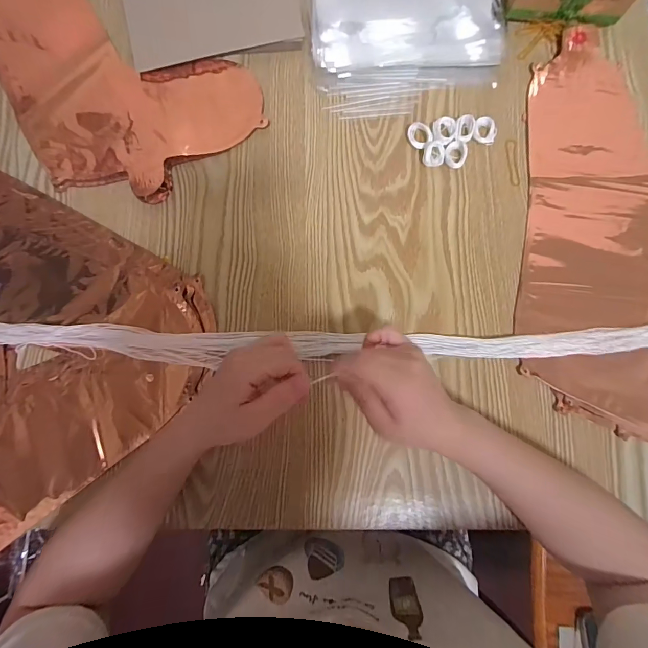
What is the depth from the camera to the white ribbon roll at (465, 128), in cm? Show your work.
Opposite edges: (466, 114), (464, 141)
Actual size across the line of sight ≈ 2.9 cm
Size in pixels = √((466 − 464)² + (141 − 114)²) = 27 px
Focal length ≈ 380 px
Depth = focal length × actual size ÷ size in pixels = 380 × 2.9 ÷ 27 = 40.8 cm
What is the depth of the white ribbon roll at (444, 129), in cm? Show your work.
Opposite edges: (444, 116), (444, 145)
Actual size across the line of sight ≈ 3.1 cm
Size in pixels = 145 − 116 = 29 px
Depth = focal length × actual size ÷ size in pixels = 380 × 3.1 ÷ 29 = 40.6 cm
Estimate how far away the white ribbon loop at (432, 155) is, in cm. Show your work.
Opposite edges: (433, 140), (433, 167)
Actual size across the line of sight ≈ 2.8 cm
Size in pixels = 167 − 140 = 27 px
Depth = focal length × actual size ÷ size in pixels = 380 × 2.8 ÷ 27 = 39.4 cm
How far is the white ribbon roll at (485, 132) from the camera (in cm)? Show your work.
Opposite edges: (485, 116), (485, 145)
Actual size across the line of sight ≈ 3.1 cm
Size in pixels = 145 − 116 = 29 px
Depth = focal length × actual size ÷ size in pixels = 380 × 3.1 ÷ 29 = 40.6 cm
